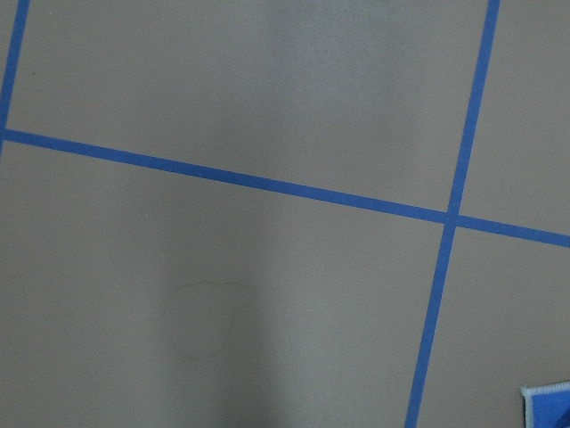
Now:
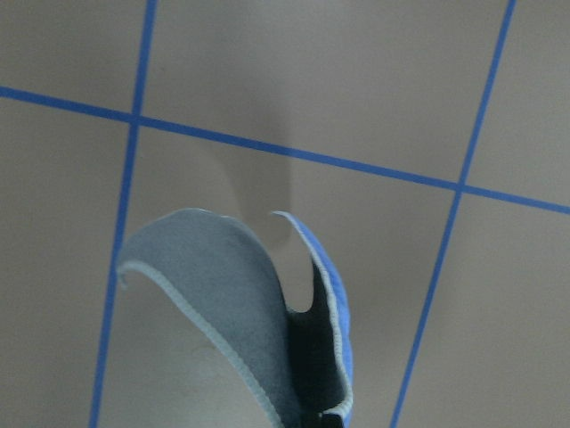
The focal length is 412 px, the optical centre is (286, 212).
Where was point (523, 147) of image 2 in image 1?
[554, 156]
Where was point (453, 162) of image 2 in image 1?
[439, 181]
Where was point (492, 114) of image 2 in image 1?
[494, 109]
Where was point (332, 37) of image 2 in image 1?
[244, 20]
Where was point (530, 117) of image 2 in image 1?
[559, 111]
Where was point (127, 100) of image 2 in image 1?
out of view
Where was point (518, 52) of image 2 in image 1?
[525, 20]
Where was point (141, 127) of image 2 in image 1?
[5, 143]
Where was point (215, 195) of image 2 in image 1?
[93, 228]
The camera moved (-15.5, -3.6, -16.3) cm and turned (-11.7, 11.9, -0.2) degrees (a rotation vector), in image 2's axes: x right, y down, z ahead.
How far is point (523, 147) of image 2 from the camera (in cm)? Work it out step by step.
In image 1: (554, 156)
Lens distortion: small
Corrected for the turn = (554, 156) rotated by (11.7, -11.9, 0.2) degrees = (455, 78)
Disparity in y = 78 − 147 = -69 px
Pixels from centre = 78 − 212 = -134 px
Depth = (focal length × move down − pixels from centre × move ahead) / disparity = (412 × (-3.6) − (-134) × (-16.3)) / (-69) = (-1483.2 − 2184.2) / (-69) = -3667.4 / (-69) = 53.2 cm
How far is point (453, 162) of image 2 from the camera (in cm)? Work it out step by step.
In image 1: (439, 181)
Lens distortion: small
Corrected for the turn = (439, 181) rotated by (11.7, -11.9, 0.2) degrees = (351, 98)
Disparity in x = 351 − 453 = -102 px
Pixels from centre = 351 − 286 = 65 px
Depth = (focal length × move right − pixels from centre × move ahead) / disparity = (412 × (-15.5) − 65 × (-16.3)) / (-102) = (-6386 − (-1059.5)) / (-102) = -5326.5 / (-102) = 52.2 cm
